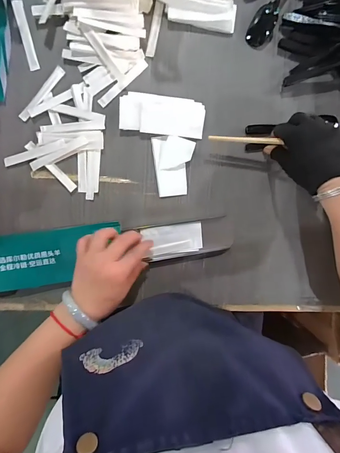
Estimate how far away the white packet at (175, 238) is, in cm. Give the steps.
Opposite edges: (143, 238), (201, 227)
Real span: about 9.4 cm
Span in pixels = sqrt((201 - 143)^2 + (238 - 227)^2) = 59 px
Focal length: about 290 px
Distance from the camera = focal length * real span / span in pixels = 290 * 9.4 / 59 = 46.2 cm
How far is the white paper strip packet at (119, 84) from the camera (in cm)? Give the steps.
Opposite edges: (100, 105), (145, 61)
Real span: about 9.3 cm
Span in pixels = sqrt((145 - 100)^2 + (105 - 61)^2) = 63 px
Distance from the camera = focal length * real span / span in pixels = 290 * 9.3 / 63 = 42.8 cm
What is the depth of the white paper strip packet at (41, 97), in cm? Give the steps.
Opposite edges: (62, 68), (22, 120)
Real span: about 9.4 cm
Span in pixels = sqrt((62 - 22)^2 + (120 - 68)^2) = 66 px
Distance from the camera = focal length * real span / span in pixels = 290 * 9.4 / 66 = 41.3 cm
